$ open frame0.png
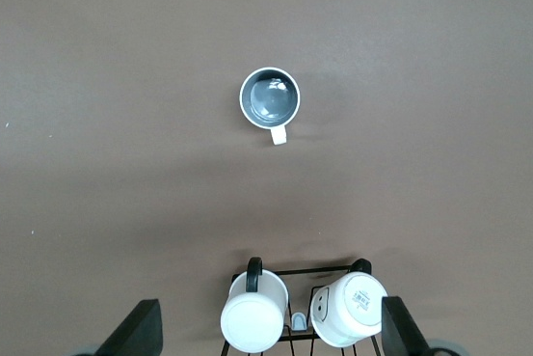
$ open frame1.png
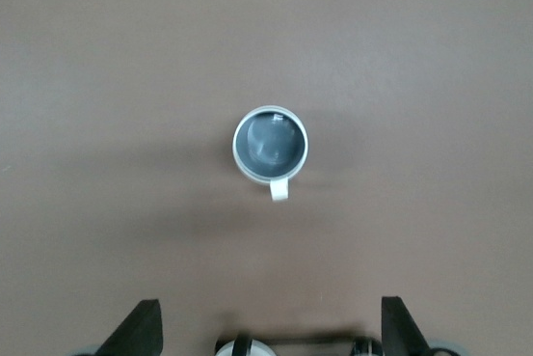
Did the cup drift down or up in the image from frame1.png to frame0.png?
down
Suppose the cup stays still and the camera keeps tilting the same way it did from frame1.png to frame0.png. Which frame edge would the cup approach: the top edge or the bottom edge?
the bottom edge
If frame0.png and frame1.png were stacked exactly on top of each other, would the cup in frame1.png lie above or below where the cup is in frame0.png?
above
